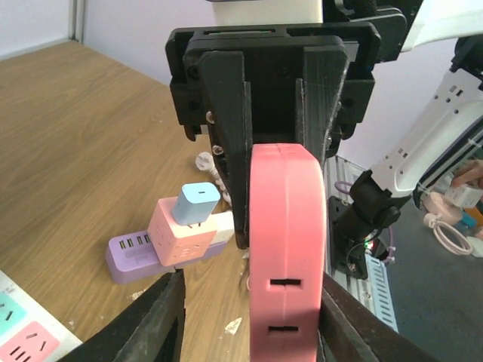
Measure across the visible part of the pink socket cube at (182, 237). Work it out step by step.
Real size ≈ 7.8 cm
Endpoints: (150, 221), (206, 250)
Apparent size = √((206 − 150)² + (250 − 221)²) = 63 px
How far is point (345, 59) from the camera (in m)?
0.119
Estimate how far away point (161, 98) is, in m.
0.697
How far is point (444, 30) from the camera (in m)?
0.255
